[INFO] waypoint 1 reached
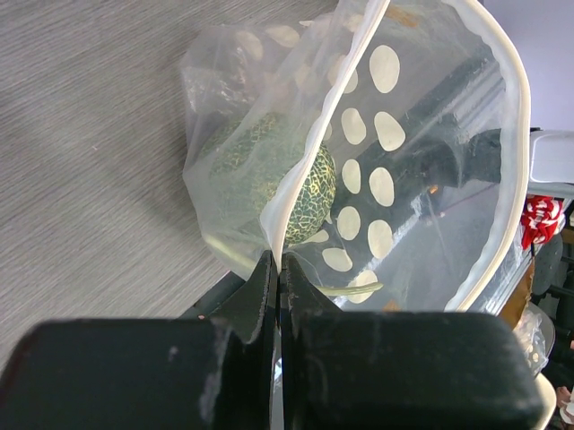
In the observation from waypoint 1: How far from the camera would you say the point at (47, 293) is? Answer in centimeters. 27.7
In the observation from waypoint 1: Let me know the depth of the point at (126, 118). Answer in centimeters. 28.8
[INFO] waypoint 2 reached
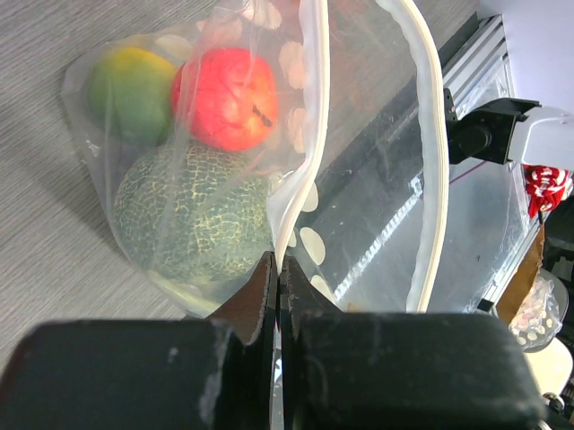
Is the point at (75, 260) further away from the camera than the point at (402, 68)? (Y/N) N.
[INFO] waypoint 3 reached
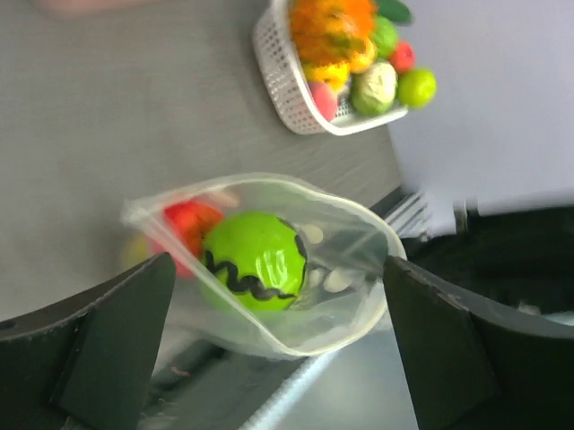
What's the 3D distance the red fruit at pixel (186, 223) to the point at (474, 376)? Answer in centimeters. 24.2
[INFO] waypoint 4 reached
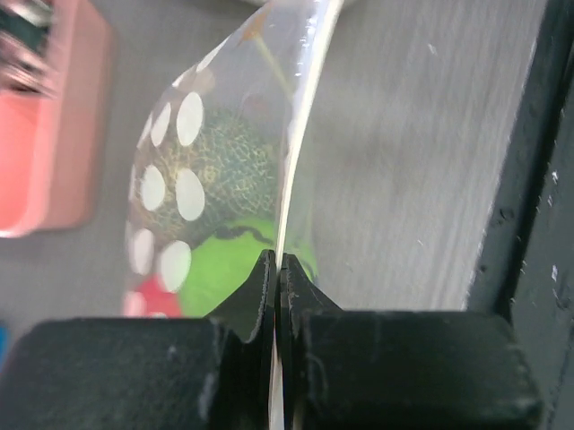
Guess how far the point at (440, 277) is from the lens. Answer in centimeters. 33.6
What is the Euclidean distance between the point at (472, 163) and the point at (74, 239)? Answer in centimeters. 40.1
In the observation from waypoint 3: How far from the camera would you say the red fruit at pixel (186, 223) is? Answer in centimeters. 28.4
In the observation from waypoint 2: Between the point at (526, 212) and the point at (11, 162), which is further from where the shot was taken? point at (526, 212)
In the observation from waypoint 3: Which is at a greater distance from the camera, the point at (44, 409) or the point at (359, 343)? point at (359, 343)
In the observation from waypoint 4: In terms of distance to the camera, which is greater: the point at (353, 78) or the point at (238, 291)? point at (353, 78)
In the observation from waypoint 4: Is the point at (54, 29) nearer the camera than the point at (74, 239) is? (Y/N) Y.
